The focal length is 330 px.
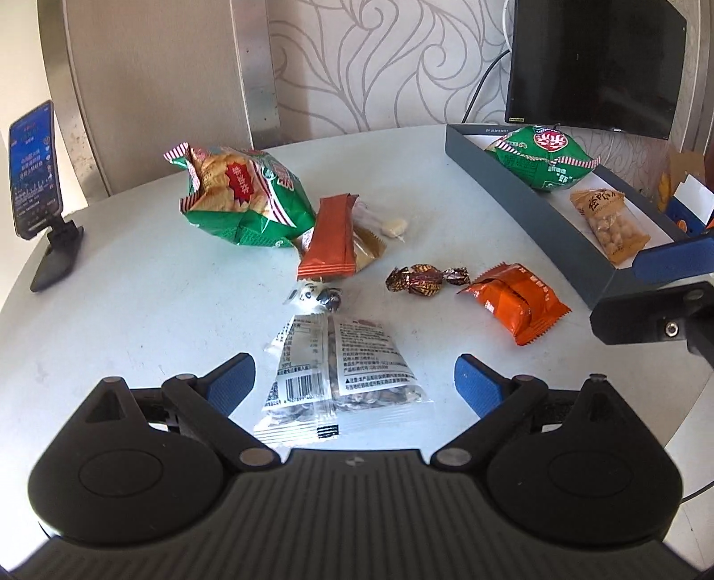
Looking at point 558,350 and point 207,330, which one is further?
point 207,330

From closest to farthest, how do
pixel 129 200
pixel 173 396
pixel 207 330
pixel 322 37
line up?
pixel 173 396, pixel 207 330, pixel 129 200, pixel 322 37

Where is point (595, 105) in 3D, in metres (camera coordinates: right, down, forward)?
(0.613, -0.445, 0.602)

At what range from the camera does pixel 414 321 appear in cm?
20.9

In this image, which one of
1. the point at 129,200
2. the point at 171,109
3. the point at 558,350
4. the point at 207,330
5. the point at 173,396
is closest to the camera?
the point at 173,396

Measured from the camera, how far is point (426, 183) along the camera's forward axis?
1.143ft

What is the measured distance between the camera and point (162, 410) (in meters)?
0.078

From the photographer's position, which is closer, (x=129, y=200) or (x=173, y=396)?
(x=173, y=396)

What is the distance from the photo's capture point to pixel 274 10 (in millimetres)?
409

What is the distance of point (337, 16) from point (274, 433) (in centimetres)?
60.9

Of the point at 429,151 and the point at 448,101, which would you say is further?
the point at 448,101

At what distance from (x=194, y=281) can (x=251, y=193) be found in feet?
0.287

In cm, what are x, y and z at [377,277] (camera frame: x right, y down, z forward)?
(1.6, -0.1, 24.0)

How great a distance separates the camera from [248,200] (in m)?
0.222

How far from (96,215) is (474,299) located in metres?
0.485

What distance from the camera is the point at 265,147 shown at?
514 mm

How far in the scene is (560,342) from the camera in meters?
0.186

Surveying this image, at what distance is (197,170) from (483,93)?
0.652m

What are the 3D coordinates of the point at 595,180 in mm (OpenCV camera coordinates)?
(306, -127, 331)

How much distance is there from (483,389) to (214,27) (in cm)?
55.7

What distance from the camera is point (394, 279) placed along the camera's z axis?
0.698 feet

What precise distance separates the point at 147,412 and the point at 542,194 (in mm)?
394

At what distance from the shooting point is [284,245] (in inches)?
10.38
